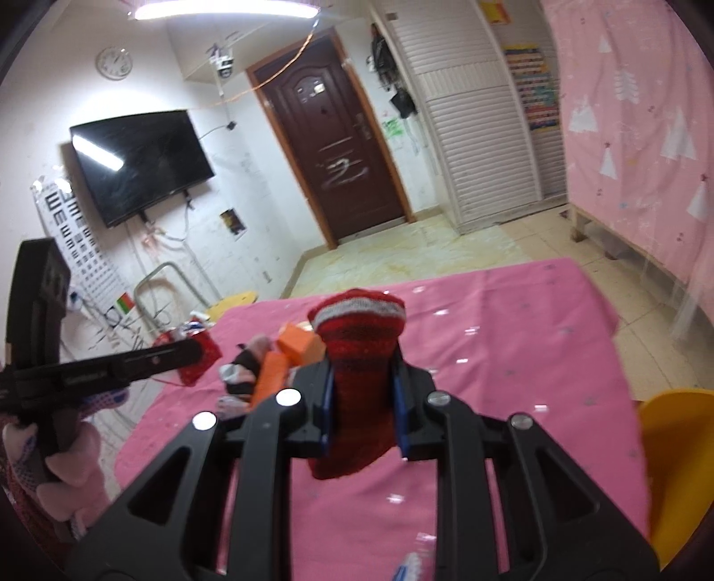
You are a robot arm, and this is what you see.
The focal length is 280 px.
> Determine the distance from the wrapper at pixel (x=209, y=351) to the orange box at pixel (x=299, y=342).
about 105 mm
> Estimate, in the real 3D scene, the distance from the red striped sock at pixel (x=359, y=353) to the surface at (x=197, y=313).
about 1168 mm
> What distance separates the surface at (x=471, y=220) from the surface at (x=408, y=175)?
about 788 mm
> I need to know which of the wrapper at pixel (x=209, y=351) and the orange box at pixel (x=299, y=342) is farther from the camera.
the orange box
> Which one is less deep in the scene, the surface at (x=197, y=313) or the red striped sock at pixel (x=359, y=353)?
the red striped sock at pixel (x=359, y=353)
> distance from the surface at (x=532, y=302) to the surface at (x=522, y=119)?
about 1999 mm
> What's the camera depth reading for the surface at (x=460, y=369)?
about 210 mm
